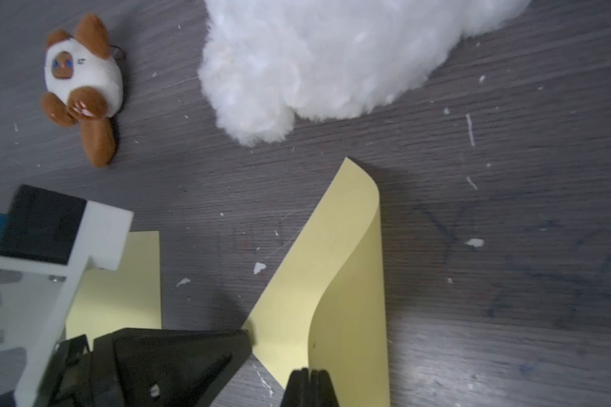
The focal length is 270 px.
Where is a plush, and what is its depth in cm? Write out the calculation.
Position in the image: (82, 99)
Edge pixels: (46, 86), (122, 93)
Size in the image = √((122 − 46)² + (93 − 86)²) = 76 px
Physical size ≈ 6.4 cm
Depth = focal length × physical size / size in the image = 270 × 6.4 / 76 = 22.7 cm
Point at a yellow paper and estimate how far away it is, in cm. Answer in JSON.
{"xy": [129, 297], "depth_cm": 25.2}
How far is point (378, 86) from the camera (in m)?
0.113
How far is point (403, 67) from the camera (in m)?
0.109
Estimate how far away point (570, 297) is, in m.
0.131
